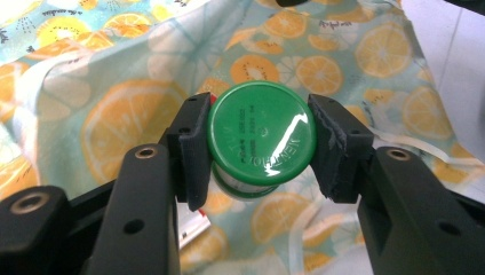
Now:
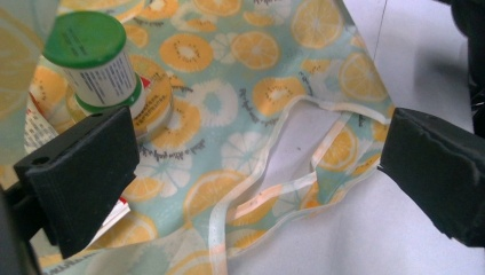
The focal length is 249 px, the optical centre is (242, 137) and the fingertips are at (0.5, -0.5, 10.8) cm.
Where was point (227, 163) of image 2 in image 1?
[290, 186]
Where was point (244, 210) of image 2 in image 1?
[308, 234]
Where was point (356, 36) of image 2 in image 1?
[424, 69]
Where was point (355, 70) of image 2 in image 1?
[420, 104]
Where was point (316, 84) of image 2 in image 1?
[377, 114]
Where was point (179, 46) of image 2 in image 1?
[248, 67]
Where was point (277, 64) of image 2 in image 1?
[339, 91]
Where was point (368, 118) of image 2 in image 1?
[429, 154]
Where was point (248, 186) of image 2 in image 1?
[314, 212]
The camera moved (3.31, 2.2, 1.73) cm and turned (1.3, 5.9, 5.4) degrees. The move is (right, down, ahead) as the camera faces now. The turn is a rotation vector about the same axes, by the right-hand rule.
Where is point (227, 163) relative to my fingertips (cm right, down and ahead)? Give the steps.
Match in image 1: (290, 186)
Lens distortion: small
Without the rotation = (290, 186) rotated by (-1.3, -5.9, -5.4) degrees = (269, 188)
Shift in x = 269 - 227 = 42 px
Pixels from centre = 269 - 242 = 27 px
Depth = (focal length * move right - pixels from centre * move ahead) / shift = (249 * 3.31 - 27 * 1.73) / 42 = (824.19 - 46.71) / 42 = 777.48 / 42 = 18.5 cm
Right of the camera = (x - centre x) * depth / focal length = (227 - 242) * 18.5 / 249 = -1.1 cm
Down from the camera = (y - centre y) * depth / focal length = (163 - 137) * 18.5 / 249 = 1.9 cm
Offset = (right, down, depth) - fingertips = (-1.1, 1.9, 18.5) - (0.5, -0.5, 10.8) = (-1.6, 2.4, 7.7) cm
Would closing now pinch that exact spot? no
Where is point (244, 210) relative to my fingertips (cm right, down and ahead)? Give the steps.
Match in image 1: (308, 234)
Lens distortion: small
Without the rotation = (308, 234) rotated by (-1.3, -5.9, -5.4) degrees = (291, 233)
Shift in x = 291 - 244 = 47 px
Pixels from centre = 291 - 242 = 49 px
Depth = (focal length * move right - pixels from centre * move ahead) / shift = (249 * 3.31 - 49 * 1.73) / 47 = (824.19 - 84.77) / 47 = 739.42 / 47 = 15.7 cm
Right of the camera = (x - centre x) * depth / focal length = (244 - 242) * 15.7 / 249 = 0.1 cm
Down from the camera = (y - centre y) * depth / focal length = (210 - 137) * 15.7 / 249 = 4.6 cm
Offset = (right, down, depth) - fingertips = (0.1, 4.6, 15.7) - (0.5, -0.5, 10.8) = (-0.4, 5.1, 4.9) cm
Would closing now pinch that exact spot? no
